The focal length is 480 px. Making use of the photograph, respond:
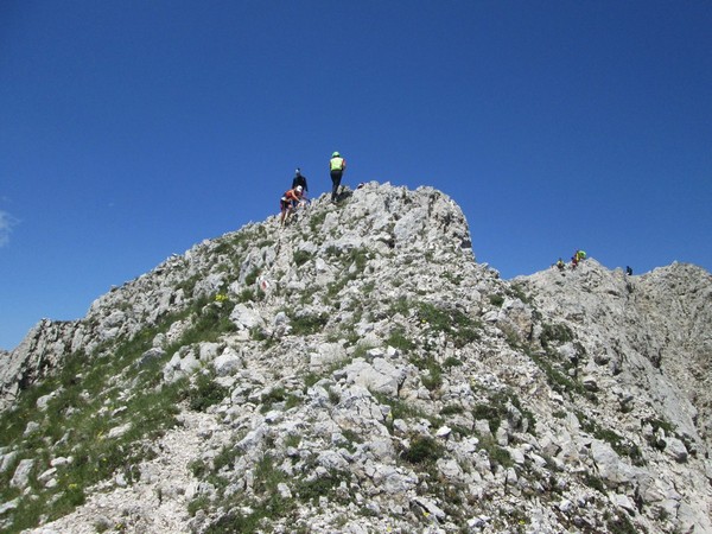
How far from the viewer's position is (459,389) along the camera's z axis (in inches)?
669

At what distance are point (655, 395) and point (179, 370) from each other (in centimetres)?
2354

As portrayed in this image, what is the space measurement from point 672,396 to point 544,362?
1197 centimetres

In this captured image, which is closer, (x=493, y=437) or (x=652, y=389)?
(x=493, y=437)

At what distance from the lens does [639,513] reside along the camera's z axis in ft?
51.5

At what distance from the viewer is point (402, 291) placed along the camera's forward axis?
22.5 m

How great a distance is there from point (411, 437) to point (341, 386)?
124 inches

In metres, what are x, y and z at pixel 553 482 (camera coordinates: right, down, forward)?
(5.98, 6.52, 14.59)

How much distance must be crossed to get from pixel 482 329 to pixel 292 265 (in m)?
12.0

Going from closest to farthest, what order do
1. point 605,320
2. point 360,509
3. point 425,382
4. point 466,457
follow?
point 360,509 → point 466,457 → point 425,382 → point 605,320

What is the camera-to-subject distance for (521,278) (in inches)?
1526

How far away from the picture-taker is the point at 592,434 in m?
18.1

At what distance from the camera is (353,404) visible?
49.4 feet

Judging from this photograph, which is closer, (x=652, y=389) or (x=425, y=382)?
(x=425, y=382)

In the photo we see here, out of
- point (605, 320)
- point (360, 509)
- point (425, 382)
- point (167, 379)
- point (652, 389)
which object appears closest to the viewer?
point (360, 509)

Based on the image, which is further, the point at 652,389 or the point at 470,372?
the point at 652,389

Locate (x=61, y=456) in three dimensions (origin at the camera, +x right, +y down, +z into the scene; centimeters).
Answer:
(-1084, 696, 1772)

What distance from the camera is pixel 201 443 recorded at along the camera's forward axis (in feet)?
51.7

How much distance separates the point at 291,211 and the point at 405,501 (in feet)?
82.6

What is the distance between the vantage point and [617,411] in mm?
20516

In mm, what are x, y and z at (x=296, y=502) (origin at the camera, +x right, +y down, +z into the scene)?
(-1466, 5764, 11797)

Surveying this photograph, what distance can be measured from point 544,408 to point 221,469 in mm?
11711

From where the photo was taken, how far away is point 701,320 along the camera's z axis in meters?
38.1
